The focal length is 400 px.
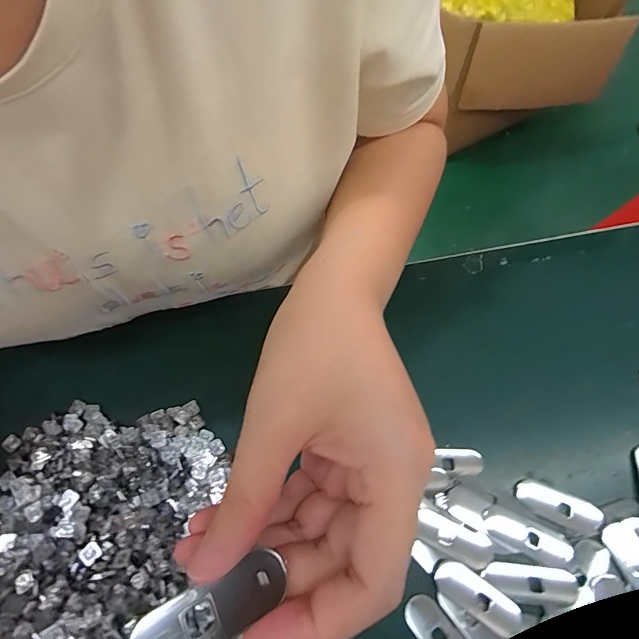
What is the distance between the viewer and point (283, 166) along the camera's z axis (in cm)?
20.5

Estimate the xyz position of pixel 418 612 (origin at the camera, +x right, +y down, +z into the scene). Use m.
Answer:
(0.057, 0.168, 0.230)

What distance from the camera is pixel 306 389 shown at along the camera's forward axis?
13.5cm

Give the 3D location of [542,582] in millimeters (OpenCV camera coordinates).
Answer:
(129, 152, 231)

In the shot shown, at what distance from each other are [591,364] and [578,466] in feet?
0.251

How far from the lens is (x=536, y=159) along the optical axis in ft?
4.280

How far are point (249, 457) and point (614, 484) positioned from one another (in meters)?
0.253

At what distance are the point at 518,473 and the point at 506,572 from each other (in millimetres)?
60

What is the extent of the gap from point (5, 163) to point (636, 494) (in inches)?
14.96

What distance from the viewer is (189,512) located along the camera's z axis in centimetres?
25.0

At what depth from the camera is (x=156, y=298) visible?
0.256 meters

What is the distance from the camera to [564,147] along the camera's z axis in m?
1.310

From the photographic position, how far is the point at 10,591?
23.1 centimetres

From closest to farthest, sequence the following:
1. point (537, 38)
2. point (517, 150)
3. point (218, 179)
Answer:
point (218, 179) → point (537, 38) → point (517, 150)

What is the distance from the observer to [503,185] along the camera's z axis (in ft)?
4.274

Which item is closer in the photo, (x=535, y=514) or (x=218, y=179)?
(x=218, y=179)

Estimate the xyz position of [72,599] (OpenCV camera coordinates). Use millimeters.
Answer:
(-142, 160, 229)

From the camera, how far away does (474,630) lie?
0.226 meters

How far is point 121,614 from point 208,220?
0.735ft

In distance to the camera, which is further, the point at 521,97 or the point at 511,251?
the point at 521,97

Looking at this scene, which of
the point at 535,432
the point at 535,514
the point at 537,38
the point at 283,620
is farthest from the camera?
the point at 537,38

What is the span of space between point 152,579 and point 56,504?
2.98 inches

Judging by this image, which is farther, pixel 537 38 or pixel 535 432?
pixel 537 38
